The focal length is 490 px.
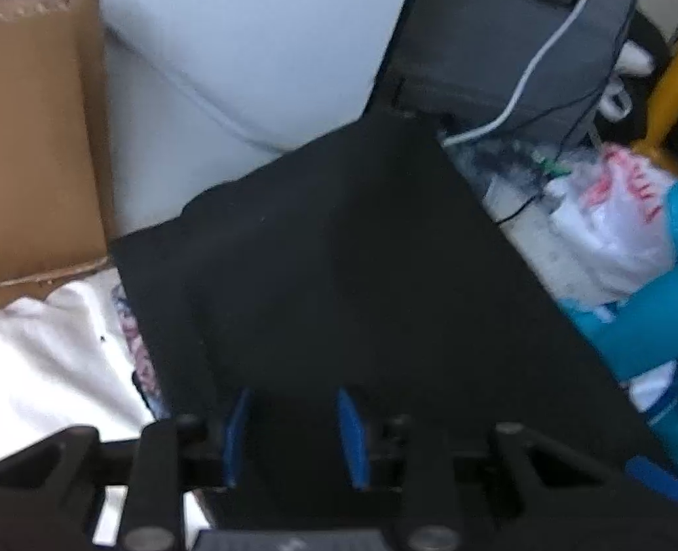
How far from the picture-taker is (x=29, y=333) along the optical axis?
232 mm

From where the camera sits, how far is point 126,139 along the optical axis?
25.1 centimetres

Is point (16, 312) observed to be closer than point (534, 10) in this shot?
Yes

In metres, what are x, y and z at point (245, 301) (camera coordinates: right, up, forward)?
(-0.043, -0.012, 0.222)

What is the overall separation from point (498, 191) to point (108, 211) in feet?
1.15

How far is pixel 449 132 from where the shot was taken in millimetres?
527

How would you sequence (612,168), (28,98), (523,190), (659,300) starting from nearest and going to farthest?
(28,98)
(659,300)
(612,168)
(523,190)

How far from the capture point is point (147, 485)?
7.1 centimetres

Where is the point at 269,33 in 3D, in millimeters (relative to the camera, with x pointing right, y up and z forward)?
(-37, 137, 249)

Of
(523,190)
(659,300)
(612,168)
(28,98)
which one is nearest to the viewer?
(28,98)

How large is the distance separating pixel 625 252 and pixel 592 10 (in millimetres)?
322

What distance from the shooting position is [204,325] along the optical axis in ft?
0.71

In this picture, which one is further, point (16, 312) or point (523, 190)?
point (523, 190)

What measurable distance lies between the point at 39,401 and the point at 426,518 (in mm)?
230

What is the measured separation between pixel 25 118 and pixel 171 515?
19.4 cm

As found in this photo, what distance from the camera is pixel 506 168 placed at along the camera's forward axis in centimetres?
50.2

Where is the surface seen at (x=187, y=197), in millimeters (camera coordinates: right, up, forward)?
(-100, 52, 309)

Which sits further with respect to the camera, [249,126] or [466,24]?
[466,24]

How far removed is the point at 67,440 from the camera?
82mm

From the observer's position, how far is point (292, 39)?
10.27 inches

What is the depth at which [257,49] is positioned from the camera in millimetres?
254

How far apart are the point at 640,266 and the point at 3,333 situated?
43.6cm

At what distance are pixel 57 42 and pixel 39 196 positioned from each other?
10.4 centimetres
